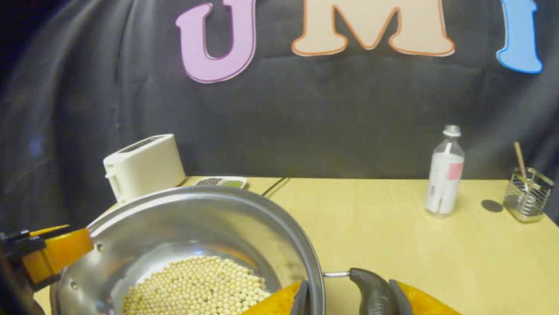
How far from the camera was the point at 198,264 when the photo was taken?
223 millimetres

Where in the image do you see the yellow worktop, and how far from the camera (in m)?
(464, 260), 0.254 m

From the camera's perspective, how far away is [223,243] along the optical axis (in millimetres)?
228

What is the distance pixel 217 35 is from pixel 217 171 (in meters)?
0.454

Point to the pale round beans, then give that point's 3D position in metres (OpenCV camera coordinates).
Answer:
(189,297), at (-0.099, 0.143, 0.181)

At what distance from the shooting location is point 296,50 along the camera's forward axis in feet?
1.673

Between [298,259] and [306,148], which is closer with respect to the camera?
[298,259]

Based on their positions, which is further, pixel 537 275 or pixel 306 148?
pixel 306 148

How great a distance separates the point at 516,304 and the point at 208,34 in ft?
2.990

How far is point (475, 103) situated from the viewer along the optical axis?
16.00 inches

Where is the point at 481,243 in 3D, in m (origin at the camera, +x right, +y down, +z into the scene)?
(0.338, 0.164, 0.272)

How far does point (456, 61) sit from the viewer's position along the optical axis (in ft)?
1.269

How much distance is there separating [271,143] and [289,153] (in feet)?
0.187

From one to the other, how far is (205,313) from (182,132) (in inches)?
25.50

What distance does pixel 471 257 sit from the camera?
0.253 meters

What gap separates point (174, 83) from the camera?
2.154 feet

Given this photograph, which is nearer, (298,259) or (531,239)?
(298,259)

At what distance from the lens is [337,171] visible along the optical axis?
602 millimetres

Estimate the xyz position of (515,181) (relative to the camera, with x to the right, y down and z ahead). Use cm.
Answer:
(49.0, 4.2, 31.5)
